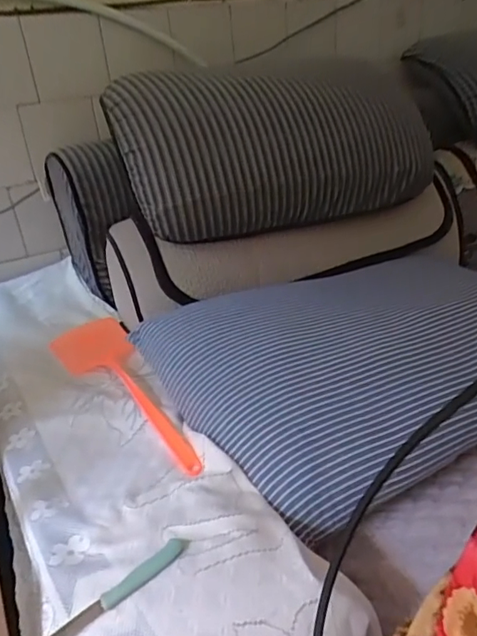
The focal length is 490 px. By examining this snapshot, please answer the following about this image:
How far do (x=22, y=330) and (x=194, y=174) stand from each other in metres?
0.448

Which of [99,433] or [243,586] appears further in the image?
[99,433]

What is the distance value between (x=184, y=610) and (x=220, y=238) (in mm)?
578

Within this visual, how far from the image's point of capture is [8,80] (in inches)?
35.14

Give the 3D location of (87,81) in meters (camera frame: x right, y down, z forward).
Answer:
(-0.276, -0.434, 0.903)

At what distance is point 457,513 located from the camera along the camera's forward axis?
0.605m

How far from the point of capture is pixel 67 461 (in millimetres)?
631

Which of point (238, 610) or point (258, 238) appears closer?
point (238, 610)

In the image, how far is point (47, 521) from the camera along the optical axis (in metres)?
0.522

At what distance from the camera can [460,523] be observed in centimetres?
59.4

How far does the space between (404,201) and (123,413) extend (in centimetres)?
68.6

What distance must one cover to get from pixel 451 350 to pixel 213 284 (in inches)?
19.42

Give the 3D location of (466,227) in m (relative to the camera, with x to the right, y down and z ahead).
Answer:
(0.544, -0.216, 1.175)

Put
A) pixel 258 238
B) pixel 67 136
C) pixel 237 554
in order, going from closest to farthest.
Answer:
pixel 237 554
pixel 258 238
pixel 67 136

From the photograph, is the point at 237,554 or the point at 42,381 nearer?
the point at 237,554

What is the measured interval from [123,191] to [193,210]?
154 mm

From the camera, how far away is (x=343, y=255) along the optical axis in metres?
0.958

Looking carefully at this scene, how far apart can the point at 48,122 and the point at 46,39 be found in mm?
143

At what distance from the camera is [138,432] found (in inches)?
25.85

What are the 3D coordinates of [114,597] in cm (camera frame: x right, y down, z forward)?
(-10.6, 23.7, 41.8)

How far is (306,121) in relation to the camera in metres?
0.789

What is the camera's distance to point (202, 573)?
0.435 metres

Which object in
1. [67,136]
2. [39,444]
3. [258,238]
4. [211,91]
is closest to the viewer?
[39,444]
